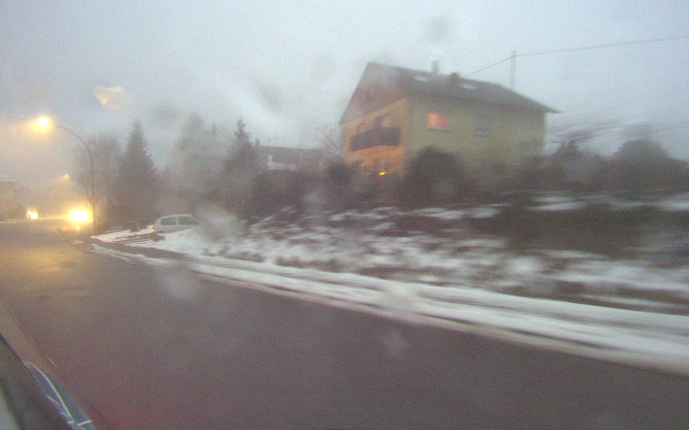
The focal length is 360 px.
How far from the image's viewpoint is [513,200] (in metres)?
7.01

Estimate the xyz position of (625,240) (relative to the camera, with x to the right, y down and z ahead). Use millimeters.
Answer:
(4578, 420, 5726)

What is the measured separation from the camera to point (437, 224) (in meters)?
8.06

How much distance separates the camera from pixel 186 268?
9829 mm

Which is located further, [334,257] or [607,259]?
[334,257]

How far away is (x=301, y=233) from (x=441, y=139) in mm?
14832

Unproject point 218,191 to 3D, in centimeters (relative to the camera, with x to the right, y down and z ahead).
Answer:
(-925, -165, 2750)

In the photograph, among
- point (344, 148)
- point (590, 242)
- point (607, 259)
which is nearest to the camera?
point (607, 259)

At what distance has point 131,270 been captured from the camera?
10.6m

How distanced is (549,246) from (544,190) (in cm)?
141

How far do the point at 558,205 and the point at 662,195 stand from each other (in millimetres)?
1469

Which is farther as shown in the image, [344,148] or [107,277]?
[344,148]

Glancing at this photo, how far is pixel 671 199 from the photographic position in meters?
5.84

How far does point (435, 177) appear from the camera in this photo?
877cm

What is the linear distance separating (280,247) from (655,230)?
27.9ft

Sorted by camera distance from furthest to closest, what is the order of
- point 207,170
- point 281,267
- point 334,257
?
point 207,170 → point 281,267 → point 334,257

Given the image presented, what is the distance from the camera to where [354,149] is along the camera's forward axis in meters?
25.1

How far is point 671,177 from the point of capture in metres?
6.04

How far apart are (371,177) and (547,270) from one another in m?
5.32

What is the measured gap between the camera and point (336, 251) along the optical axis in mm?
9125

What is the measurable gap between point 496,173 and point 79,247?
21.6 m

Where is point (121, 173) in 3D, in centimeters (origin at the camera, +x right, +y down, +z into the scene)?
(-2688, -486, 4418)
